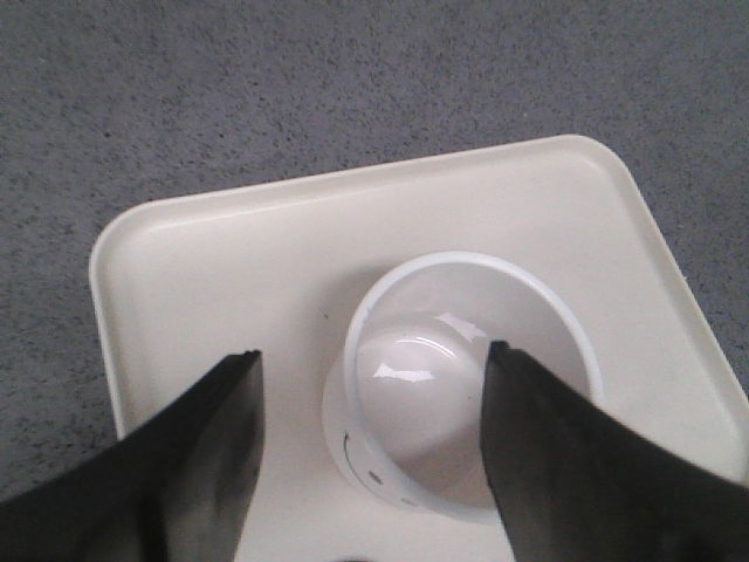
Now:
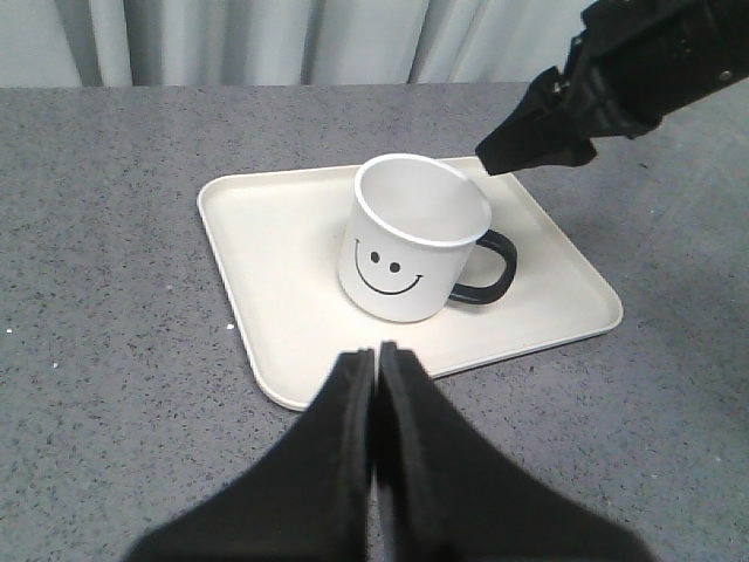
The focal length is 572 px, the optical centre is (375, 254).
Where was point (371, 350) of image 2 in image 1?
moved
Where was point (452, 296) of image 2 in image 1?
hidden
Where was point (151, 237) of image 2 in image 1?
[9, 338]
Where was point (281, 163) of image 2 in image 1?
[251, 152]
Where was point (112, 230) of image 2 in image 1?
out of view
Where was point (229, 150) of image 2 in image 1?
[165, 127]
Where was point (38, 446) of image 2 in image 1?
out of view
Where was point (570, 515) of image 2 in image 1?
on the gripper
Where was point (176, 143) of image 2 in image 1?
[72, 115]
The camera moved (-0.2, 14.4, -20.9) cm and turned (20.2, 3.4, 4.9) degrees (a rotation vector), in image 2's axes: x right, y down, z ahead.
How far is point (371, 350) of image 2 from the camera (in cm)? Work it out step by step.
In image 1: it moved, so can't triangulate
Estimated depth ≈ 12.3 cm
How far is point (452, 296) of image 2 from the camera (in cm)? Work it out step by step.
In image 1: hidden, so can't triangulate
Estimated depth ≈ 41.5 cm
